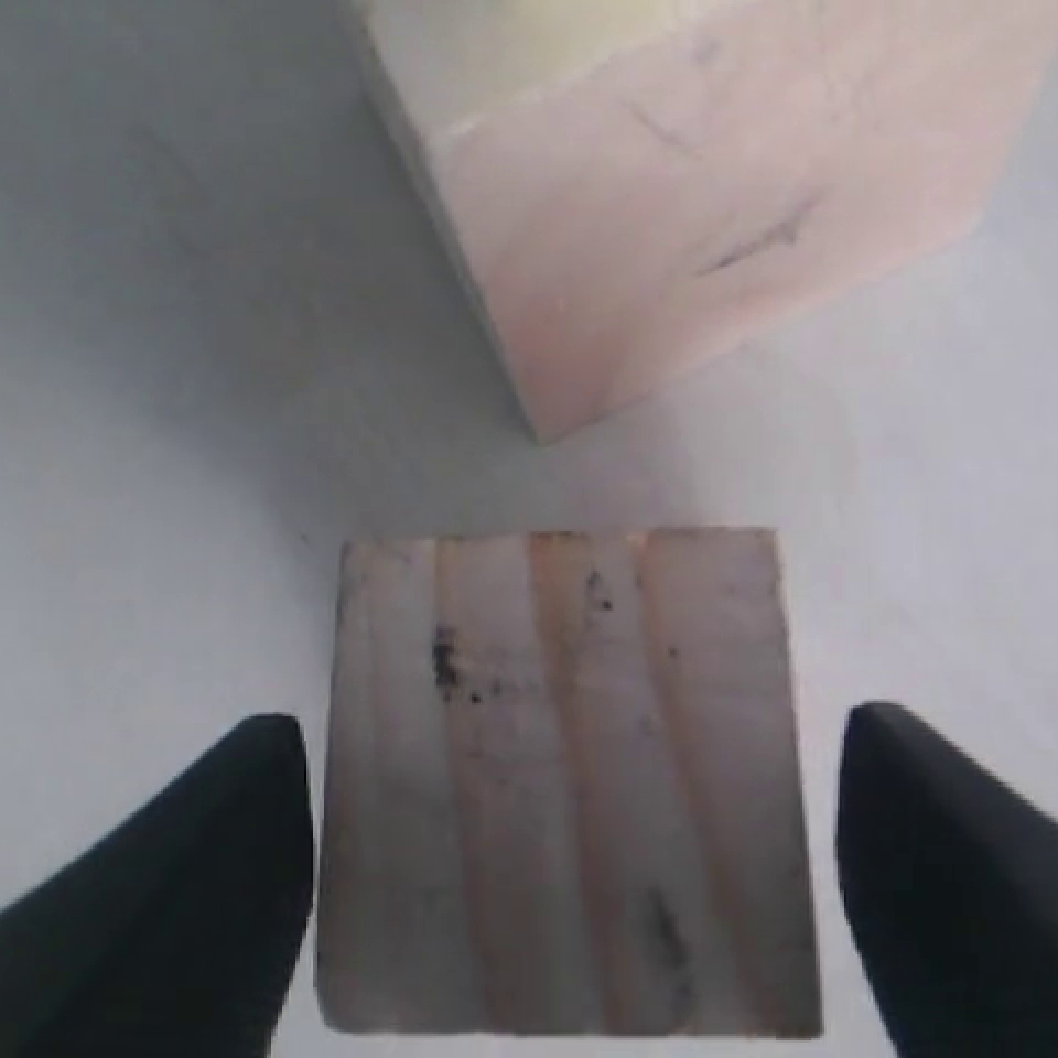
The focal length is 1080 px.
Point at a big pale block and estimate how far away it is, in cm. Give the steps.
Location: (567, 849)
Edge pixels: (329, 784), (799, 784)
Span in the image = 799 - 329 = 470 px
Physical span ≈ 4.8 cm
Depth = focal length * physical span / span in the image = 1080 * 4.8 / 470 = 11.0 cm
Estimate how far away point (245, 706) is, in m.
0.17
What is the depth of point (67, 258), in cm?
20.1
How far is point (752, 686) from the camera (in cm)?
11.2
